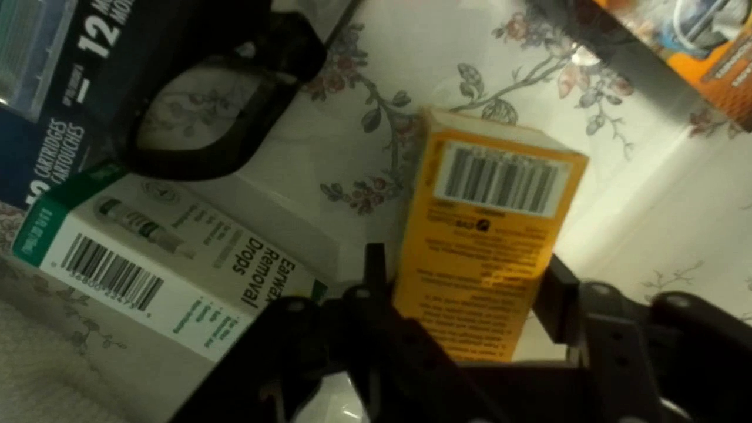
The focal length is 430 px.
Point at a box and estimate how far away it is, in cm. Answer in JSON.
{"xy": [488, 246], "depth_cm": 13.7}
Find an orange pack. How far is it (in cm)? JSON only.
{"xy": [713, 70], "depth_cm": 13.7}
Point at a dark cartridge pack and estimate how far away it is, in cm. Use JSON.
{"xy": [64, 88], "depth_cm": 14.4}
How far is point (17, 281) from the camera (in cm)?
18.5
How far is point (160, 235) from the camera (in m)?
0.147
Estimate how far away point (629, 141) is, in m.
0.170
